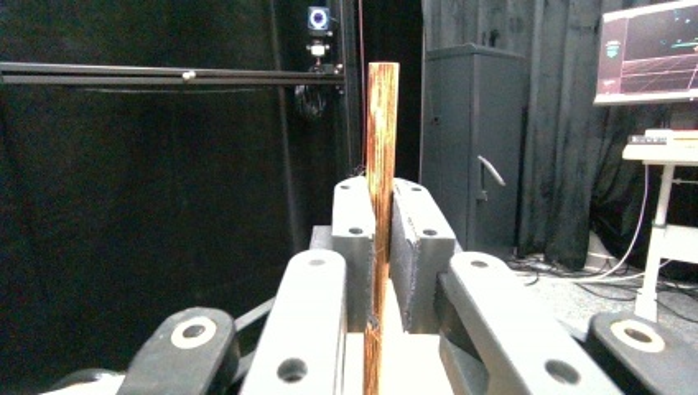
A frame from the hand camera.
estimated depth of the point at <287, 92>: 128 centimeters.
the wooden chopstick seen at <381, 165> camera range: 9 centimeters.
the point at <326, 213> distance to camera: 152 centimeters.
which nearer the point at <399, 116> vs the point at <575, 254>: The point at <399, 116>.
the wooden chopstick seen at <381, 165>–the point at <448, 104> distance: 148 centimeters.
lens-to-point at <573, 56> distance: 168 centimeters.
